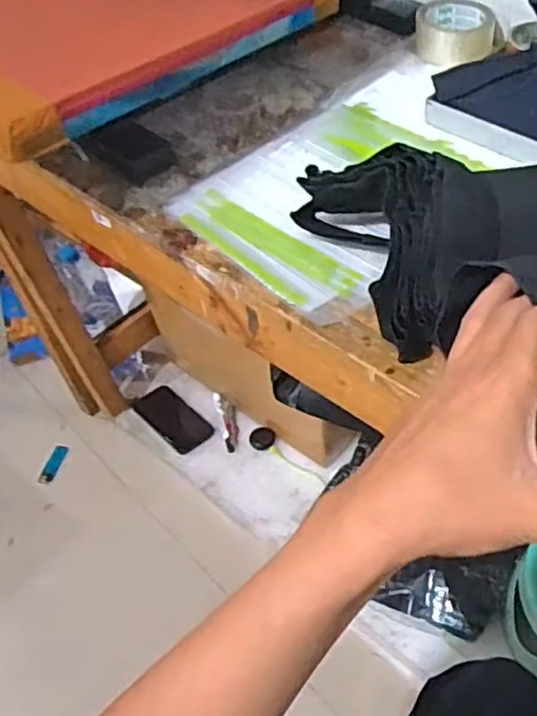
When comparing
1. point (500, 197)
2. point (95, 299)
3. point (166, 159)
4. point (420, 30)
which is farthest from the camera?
point (95, 299)

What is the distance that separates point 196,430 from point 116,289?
0.353m

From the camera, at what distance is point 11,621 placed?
4.174ft

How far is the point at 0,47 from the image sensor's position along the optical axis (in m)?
0.836

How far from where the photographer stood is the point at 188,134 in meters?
0.779

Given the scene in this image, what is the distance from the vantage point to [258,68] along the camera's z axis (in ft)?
2.859

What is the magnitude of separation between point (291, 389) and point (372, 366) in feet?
1.645

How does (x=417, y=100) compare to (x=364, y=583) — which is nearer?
(x=364, y=583)

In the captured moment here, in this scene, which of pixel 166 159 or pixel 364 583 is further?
pixel 166 159

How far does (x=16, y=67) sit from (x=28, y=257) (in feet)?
1.289

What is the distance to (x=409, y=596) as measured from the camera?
1.025 m

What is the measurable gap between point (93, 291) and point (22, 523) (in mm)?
460

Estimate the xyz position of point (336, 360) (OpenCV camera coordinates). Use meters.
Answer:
(0.069, 0.002, 0.626)

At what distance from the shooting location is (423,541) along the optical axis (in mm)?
306

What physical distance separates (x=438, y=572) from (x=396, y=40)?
2.552 ft

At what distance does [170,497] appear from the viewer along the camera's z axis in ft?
4.301

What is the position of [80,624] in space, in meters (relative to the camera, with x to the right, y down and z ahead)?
(-0.311, 0.474, 1.310)

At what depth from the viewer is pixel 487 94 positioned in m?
0.710

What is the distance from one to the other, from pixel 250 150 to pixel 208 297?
0.573 ft

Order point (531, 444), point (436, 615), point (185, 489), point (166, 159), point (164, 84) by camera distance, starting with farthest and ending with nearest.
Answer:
point (185, 489) > point (436, 615) > point (166, 159) > point (164, 84) > point (531, 444)

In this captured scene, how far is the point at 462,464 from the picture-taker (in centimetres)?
31.0

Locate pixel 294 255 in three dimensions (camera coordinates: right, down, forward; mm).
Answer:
(31, -94, 627)

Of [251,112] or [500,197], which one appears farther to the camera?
[251,112]
